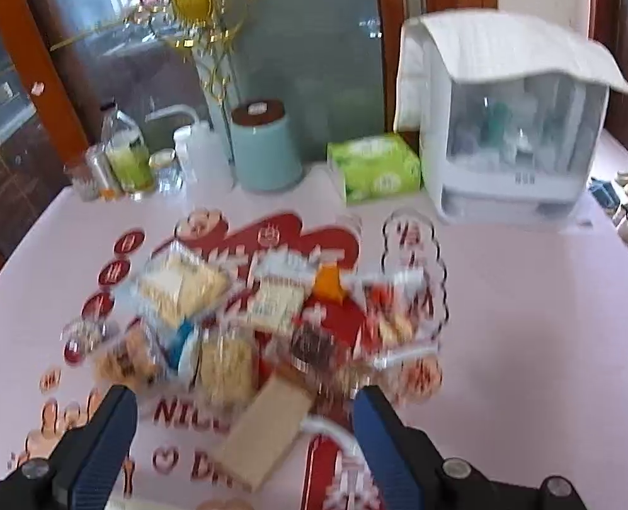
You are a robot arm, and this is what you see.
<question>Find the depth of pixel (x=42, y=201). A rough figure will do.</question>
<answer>87 centimetres</answer>
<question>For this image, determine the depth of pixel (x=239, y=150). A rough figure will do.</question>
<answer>59 centimetres</answer>
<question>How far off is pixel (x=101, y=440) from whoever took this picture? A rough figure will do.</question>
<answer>8 centimetres</answer>
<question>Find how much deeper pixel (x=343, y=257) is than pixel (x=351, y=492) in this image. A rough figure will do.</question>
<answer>21 centimetres</answer>
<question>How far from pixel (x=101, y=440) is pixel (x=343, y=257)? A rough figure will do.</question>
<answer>46 centimetres</answer>
